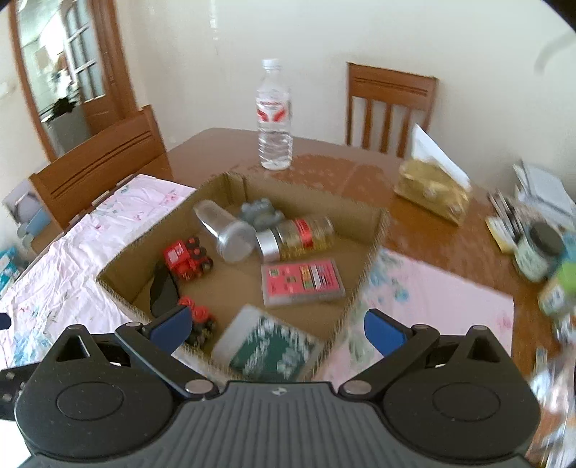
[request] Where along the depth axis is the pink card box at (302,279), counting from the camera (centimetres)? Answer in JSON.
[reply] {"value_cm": 29.3}
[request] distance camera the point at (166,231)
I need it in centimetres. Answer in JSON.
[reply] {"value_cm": 32.8}
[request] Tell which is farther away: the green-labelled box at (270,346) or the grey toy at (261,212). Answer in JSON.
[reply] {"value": "grey toy"}
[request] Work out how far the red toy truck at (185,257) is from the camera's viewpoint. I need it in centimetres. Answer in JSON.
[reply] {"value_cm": 30.4}
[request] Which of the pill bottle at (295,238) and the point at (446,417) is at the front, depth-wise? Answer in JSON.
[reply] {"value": "point at (446,417)"}
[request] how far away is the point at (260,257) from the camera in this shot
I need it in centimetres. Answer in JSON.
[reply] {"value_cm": 32.0}
